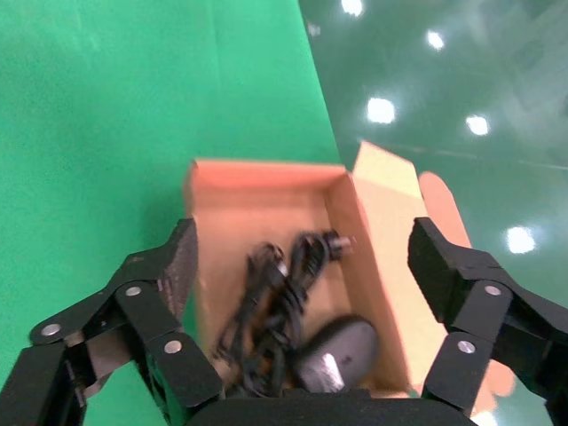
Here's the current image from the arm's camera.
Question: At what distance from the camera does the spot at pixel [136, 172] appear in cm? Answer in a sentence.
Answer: The camera is 38.3 cm from the spot at pixel [136, 172].

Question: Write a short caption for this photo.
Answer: Wired computer mouse in an open box

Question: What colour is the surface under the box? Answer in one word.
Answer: Green

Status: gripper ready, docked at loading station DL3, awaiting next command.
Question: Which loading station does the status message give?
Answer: DL3

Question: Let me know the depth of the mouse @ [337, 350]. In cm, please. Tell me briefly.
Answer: About 35.7 cm from the camera.

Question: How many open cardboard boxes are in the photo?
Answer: One

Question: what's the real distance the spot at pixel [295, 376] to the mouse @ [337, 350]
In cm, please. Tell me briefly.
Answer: approx 4.7 cm

